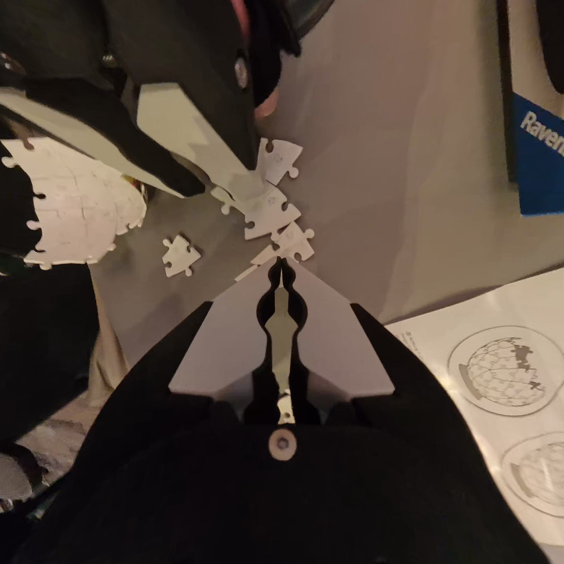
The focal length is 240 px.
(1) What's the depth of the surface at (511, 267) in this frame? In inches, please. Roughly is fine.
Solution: Around 5 in.
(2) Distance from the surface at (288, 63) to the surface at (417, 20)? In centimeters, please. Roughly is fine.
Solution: Around 6 cm.
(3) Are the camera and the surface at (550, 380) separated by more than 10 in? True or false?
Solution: False.
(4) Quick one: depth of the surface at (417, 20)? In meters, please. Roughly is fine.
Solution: Around 0.11 m.
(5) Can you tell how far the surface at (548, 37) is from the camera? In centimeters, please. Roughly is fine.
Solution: Around 8 cm.
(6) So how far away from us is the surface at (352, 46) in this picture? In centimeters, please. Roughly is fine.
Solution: Around 12 cm.
